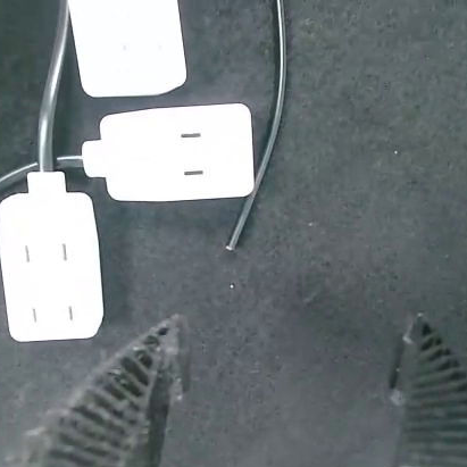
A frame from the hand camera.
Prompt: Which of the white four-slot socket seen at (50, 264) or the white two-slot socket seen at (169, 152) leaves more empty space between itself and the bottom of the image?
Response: The white two-slot socket

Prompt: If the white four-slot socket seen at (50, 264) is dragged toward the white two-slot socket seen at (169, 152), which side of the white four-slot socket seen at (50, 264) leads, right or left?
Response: Right

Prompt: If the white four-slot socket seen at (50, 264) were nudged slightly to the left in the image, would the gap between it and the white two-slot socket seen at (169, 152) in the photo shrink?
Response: No

